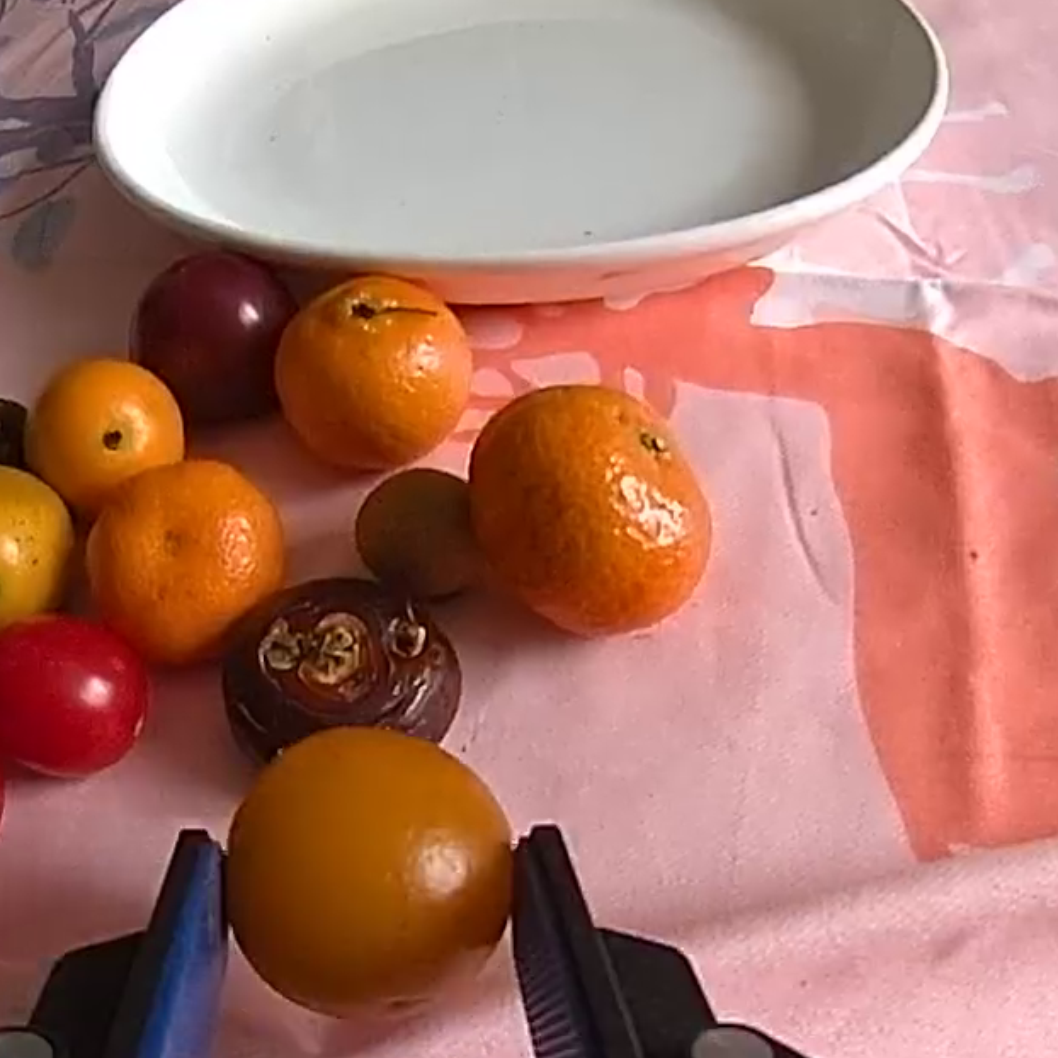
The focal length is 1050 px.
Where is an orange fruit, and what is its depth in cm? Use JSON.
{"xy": [584, 502], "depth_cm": 16.3}
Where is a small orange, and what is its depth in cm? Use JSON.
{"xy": [376, 363], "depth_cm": 20.0}
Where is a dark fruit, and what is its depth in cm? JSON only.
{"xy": [216, 310], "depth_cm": 22.0}
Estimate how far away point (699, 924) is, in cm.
15.0
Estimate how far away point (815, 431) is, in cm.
20.7
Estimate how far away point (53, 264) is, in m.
0.294
